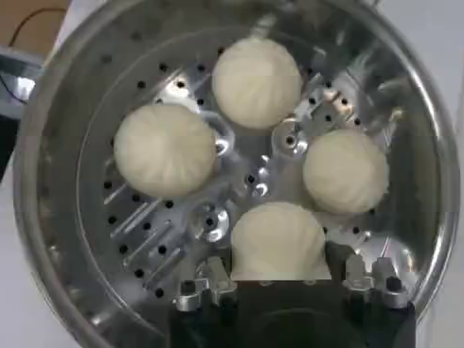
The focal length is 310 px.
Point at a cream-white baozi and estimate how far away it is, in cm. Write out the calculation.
Position in the image: (165, 155)
Opposite edges: (114, 150), (215, 150)
Apparent size = 215 - 114 = 101 px
Physical size ~ 7.2 cm
Depth = focal length * physical size / apparent size = 310 * 7.2 / 101 = 22.1 cm
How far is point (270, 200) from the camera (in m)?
0.271
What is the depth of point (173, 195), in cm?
23.2
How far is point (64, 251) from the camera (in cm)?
21.5
